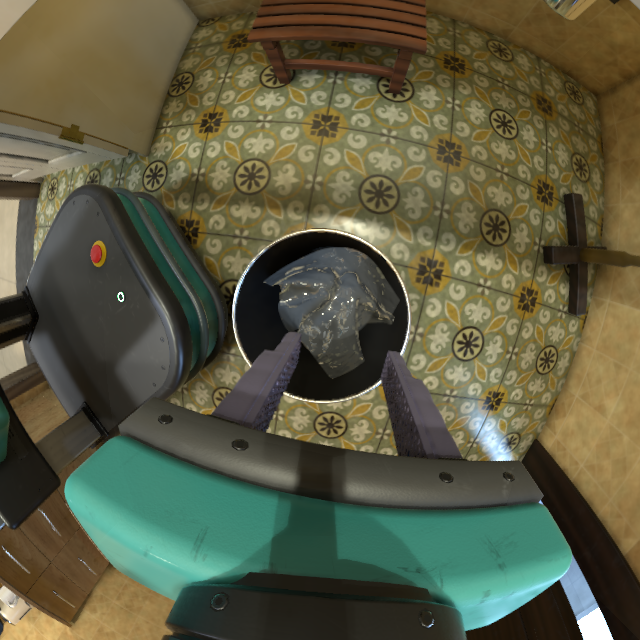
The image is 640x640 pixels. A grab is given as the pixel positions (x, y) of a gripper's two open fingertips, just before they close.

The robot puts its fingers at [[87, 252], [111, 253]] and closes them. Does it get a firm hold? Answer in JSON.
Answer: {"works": true}

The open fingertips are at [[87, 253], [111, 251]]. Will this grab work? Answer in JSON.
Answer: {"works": true}

